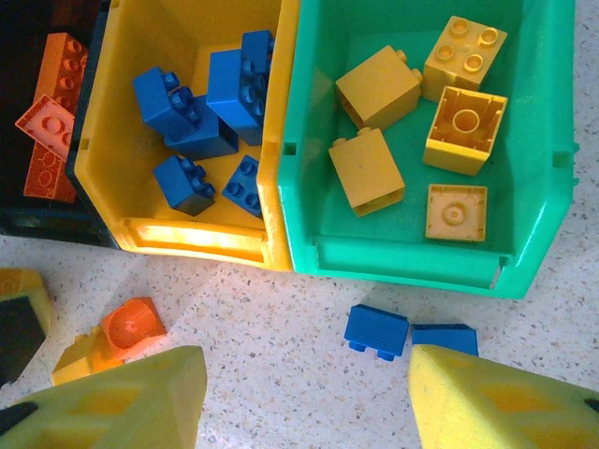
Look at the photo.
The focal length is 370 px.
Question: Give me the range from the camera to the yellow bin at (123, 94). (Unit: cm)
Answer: 22.1 centimeters

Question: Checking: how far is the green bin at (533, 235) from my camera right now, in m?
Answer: 0.152 meters

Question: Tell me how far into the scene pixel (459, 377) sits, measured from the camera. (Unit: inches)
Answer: 2.8 inches

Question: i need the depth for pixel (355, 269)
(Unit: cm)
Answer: 19.8 centimeters

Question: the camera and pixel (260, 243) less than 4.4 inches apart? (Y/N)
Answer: N

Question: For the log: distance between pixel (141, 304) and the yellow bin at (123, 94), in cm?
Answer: 14.1 centimeters

